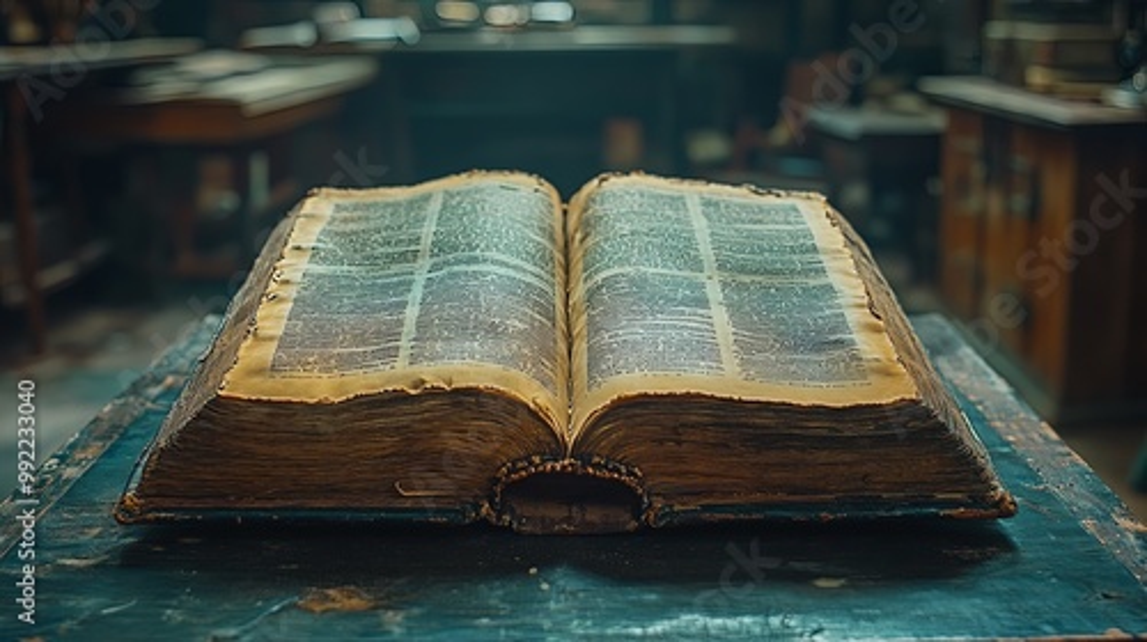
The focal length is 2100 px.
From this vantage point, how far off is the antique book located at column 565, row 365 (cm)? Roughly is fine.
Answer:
I'd say 124 centimetres.
